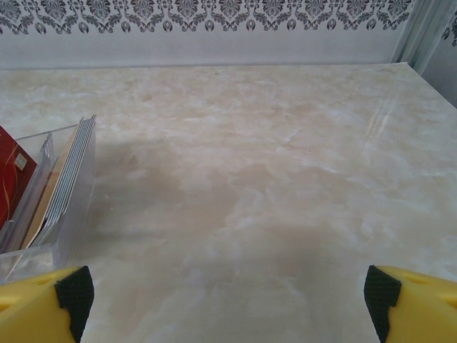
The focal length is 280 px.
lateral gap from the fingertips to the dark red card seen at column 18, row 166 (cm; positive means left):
13
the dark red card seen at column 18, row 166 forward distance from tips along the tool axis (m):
0.09
